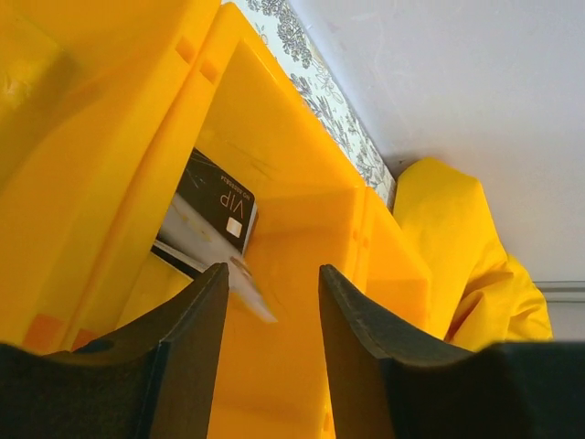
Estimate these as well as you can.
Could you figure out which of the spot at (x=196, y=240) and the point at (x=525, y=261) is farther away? The point at (x=525, y=261)
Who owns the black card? I can't tell from the photo who owns the black card.
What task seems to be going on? The gripper seems to be reaching into a yellow-orange container to pick up or place a card.
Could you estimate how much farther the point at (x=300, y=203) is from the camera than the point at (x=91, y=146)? ~4.8 in
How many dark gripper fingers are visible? Two
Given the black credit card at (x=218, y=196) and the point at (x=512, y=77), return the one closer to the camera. The black credit card at (x=218, y=196)
